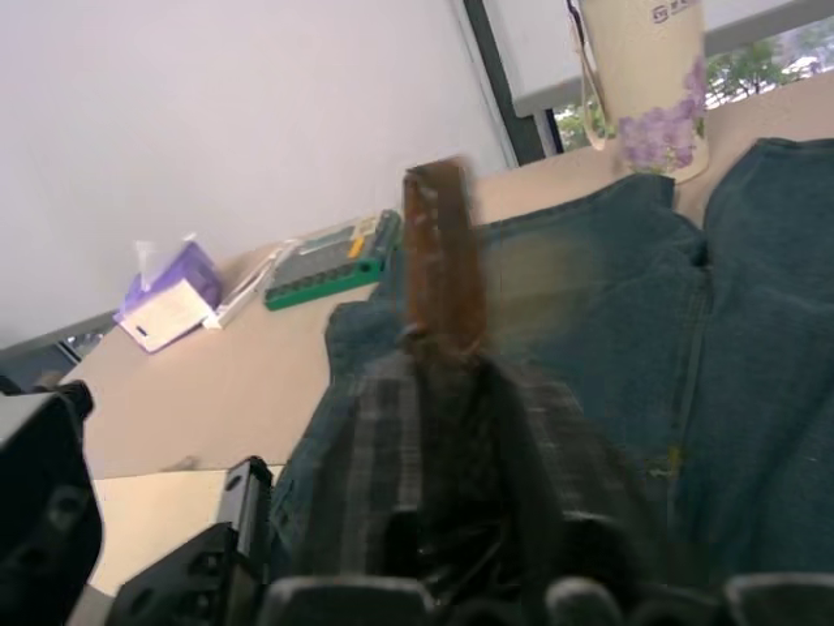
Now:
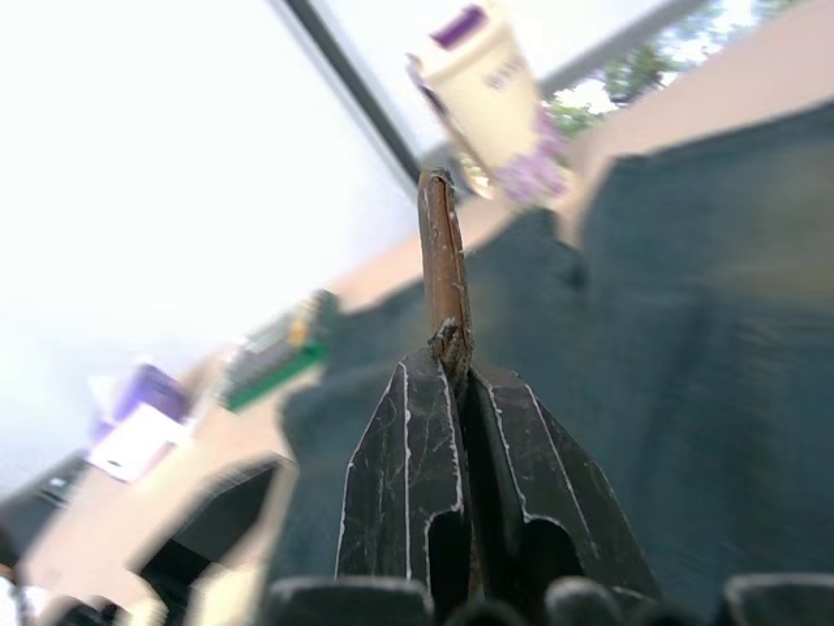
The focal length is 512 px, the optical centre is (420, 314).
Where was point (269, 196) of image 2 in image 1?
[350, 101]
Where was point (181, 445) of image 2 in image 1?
[213, 330]
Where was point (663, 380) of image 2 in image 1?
[796, 388]
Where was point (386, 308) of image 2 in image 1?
hidden
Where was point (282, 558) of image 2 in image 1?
[305, 467]
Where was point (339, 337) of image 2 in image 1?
[397, 260]
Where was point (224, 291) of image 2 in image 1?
[281, 190]
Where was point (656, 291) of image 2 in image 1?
[798, 290]
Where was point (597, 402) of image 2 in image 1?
[704, 393]
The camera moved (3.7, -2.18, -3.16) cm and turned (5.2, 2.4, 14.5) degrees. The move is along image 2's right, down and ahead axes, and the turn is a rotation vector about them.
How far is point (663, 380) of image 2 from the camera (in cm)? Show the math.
In image 1: (796, 388)
Lens distortion: small
Without the rotation = (796, 388) rotated by (-5.2, -2.4, -14.5) degrees = (779, 340)
Parallax in x = 779 - 663 = 116 px
Pixels from centre = 779 - 420 = 359 px
Depth = (focal length · move right - pixels from centre · move ahead) / parallax = (512 · 3.7 - 359 · (-3.16)) / 116 = (1894.4 - (-1134.44)) / 116 = 3028.84 / 116 = 26.1 cm
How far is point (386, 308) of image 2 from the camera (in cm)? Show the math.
In image 1: hidden, so can't triangulate
Depth by eye ≈ 50.3 cm
